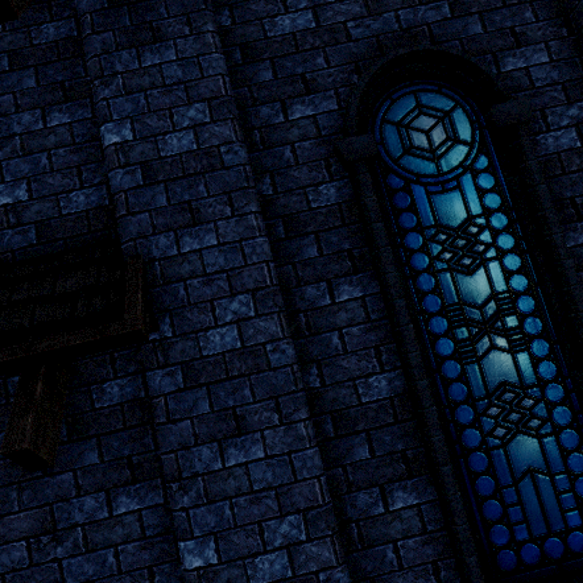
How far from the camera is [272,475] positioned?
2.72 meters

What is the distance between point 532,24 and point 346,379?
3285 mm

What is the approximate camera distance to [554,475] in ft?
9.83

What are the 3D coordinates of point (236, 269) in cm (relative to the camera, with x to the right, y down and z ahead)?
(-39, -15, 297)

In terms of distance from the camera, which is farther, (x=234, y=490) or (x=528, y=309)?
(x=528, y=309)

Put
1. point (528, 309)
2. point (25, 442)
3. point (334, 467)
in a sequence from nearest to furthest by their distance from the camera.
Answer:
point (25, 442), point (334, 467), point (528, 309)

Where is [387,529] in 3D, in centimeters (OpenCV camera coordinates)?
(66, 165, 288)

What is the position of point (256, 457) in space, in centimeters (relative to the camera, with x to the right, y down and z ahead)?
(-23, 110, 274)

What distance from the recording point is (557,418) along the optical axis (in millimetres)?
3067

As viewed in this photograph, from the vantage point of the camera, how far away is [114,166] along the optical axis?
121 inches

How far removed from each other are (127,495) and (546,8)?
5.03m

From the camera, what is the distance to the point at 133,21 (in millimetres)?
3301

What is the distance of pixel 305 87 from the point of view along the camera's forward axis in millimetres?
3470

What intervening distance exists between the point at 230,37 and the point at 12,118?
1.87m

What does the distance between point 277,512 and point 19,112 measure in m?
3.61

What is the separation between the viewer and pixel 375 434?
118 inches

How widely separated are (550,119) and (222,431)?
3475 mm

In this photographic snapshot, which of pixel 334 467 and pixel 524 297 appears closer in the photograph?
pixel 334 467

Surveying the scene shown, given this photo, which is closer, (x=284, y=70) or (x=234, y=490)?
(x=234, y=490)

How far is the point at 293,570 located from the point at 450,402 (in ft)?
5.12

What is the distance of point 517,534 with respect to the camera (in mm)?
2917

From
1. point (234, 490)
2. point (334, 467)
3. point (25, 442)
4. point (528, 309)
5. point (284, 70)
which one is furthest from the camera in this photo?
point (284, 70)

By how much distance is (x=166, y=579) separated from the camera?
278 cm
